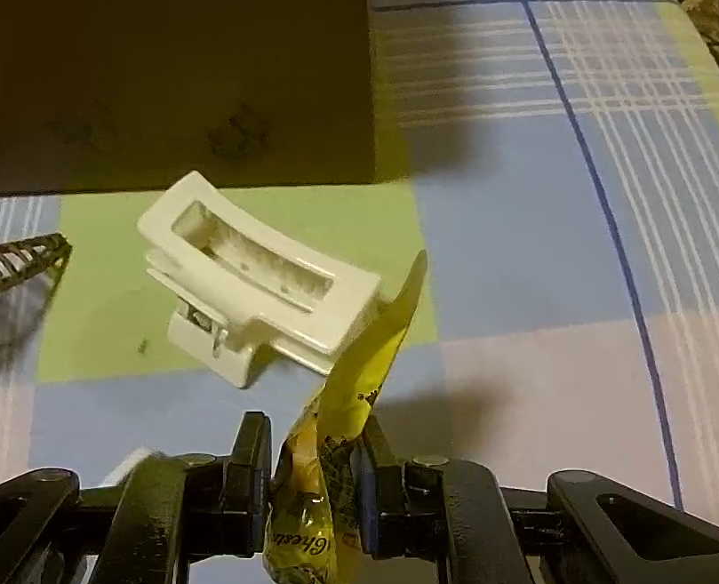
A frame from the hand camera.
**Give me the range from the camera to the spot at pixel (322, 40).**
7.4 in

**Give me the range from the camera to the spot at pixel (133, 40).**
7.3 in

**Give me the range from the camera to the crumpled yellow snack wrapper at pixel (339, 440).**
4.6 in

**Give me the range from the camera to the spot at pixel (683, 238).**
9.4 in

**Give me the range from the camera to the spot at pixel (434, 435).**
8.3 in

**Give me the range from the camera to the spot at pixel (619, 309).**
8.9 in

